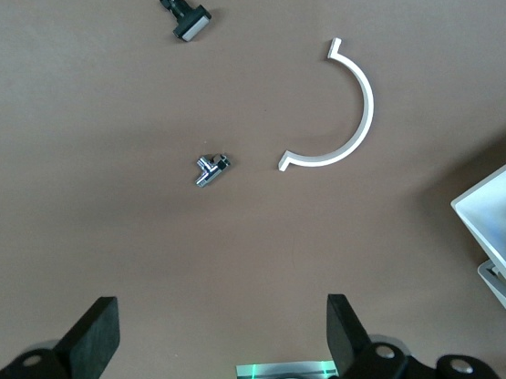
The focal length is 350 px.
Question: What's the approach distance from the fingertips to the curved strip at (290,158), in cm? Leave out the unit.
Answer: 35.1

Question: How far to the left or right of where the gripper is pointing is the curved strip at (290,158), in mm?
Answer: right by 72

